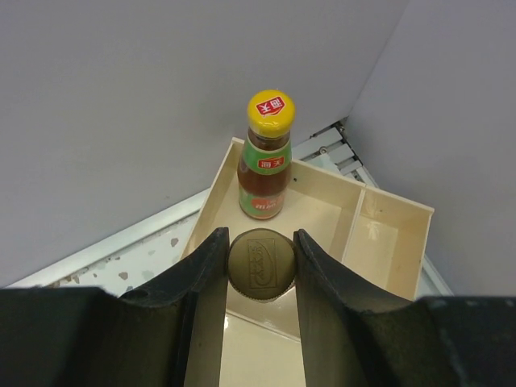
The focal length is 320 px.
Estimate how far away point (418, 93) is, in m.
0.323
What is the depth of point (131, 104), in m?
0.220
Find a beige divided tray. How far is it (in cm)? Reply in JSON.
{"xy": [373, 230], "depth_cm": 39.2}
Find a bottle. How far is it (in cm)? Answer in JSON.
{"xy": [264, 165], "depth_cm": 25.3}
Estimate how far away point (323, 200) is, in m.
0.398
